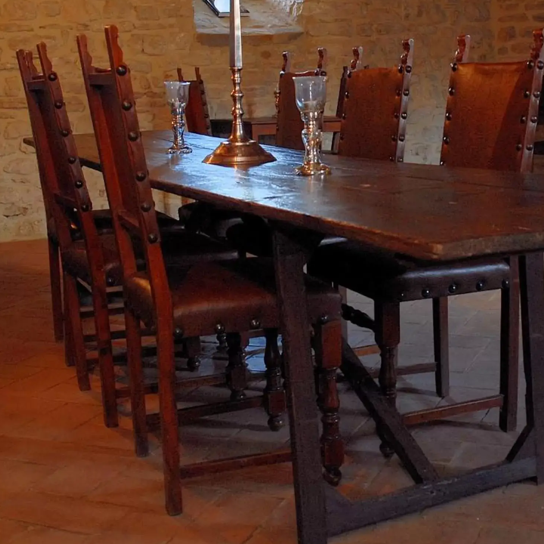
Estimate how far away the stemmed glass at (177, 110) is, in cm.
358.4
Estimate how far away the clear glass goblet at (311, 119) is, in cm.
242.8
